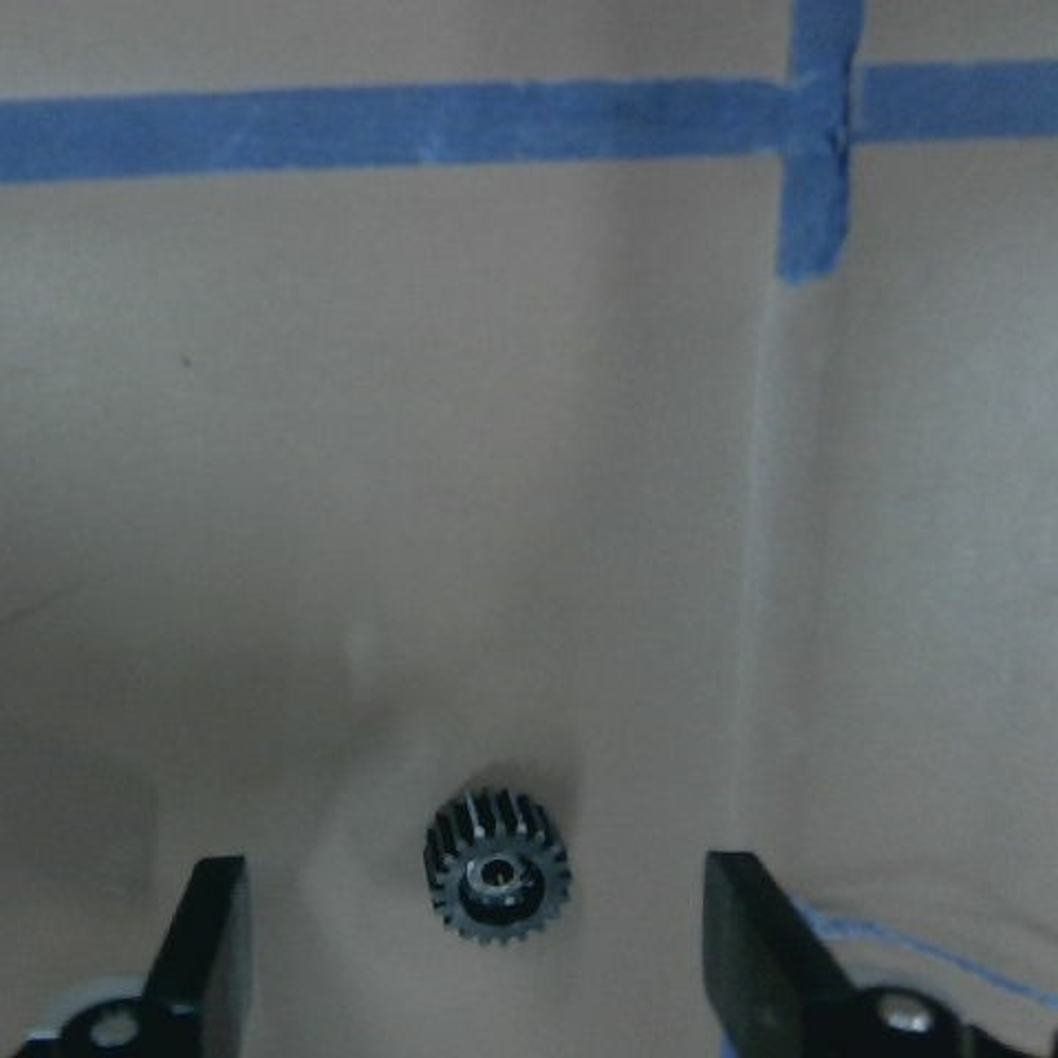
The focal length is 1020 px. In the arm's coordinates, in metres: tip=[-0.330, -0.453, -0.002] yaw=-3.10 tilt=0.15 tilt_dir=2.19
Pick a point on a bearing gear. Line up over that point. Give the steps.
Bearing gear: pixel (492, 858)
Going straight down, the gripper lands at: (473, 899)
Gap right in the picture ≈ 0.002 m
Gap up in the picture ≈ 0.008 m
Picture right, in the arm's axes = (cos(yaw), sin(yaw)) = (cos(-3.10), sin(-3.10)) = (-0.999, -0.042)
Picture up, in the arm's axes = (-sin(yaw), cos(yaw)) = (0.042, -0.999)
Move = gap right * picture right + gap up * picture up = 0.002 * (-0.999, -0.042) + 0.008 * (0.042, -0.999) = (-0.002, -0.008) m
Target = tip + move = (-0.330, -0.453) + (-0.002, -0.008) = (-0.332, -0.461) m
Length of the move = sqrt((-0.002)^2 + (-0.008)^2) = 0.008 m
Already lined up (within 0.02 m)? 0.008 < 0.02, so yes
